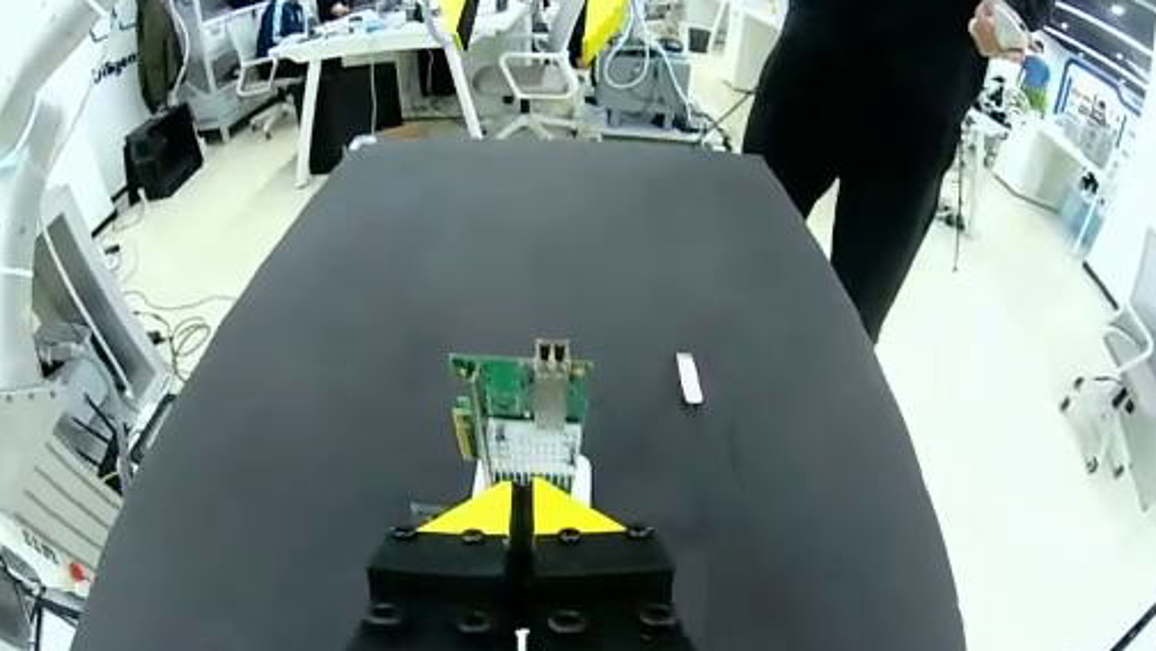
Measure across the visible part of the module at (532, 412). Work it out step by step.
Real size ≈ 6.5 cm
Edges: (455, 405), (585, 417)
Size in pixels = √((585 − 455)² + (417 − 405)²) = 131 px
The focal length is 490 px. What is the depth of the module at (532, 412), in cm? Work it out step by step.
Depth = focal length × real size / size in pixels = 490 × 6.5 / 131 = 24.3 cm
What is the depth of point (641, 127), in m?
2.470
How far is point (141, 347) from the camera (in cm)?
116.6
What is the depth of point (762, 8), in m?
3.120
